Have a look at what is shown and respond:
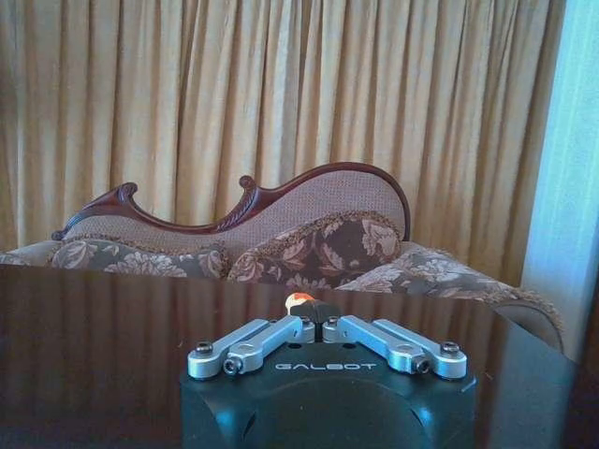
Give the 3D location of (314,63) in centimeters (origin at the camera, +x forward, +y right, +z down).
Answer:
(222.1, 11.9, -99.7)

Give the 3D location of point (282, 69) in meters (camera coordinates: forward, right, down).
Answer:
(2.166, -0.078, -0.933)

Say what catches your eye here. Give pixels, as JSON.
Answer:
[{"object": "small white-and-orange scrap", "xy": [299, 301]}]

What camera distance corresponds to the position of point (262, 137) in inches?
88.01

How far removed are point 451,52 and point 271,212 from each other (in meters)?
1.552

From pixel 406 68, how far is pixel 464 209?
949 mm

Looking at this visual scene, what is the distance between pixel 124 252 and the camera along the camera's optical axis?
4.965 ft

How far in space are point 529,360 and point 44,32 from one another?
2722mm

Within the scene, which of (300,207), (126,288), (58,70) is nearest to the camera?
(126,288)

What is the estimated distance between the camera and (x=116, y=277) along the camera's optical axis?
57.3cm

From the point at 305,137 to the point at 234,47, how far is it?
676mm

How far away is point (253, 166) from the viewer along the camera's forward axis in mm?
2240

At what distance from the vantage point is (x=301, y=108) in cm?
225.3

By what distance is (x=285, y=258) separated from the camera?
4.964 ft

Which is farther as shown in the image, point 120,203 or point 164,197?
point 164,197

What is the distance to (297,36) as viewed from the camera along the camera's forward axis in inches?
85.49

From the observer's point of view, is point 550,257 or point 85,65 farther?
point 85,65

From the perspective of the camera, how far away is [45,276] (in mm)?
552
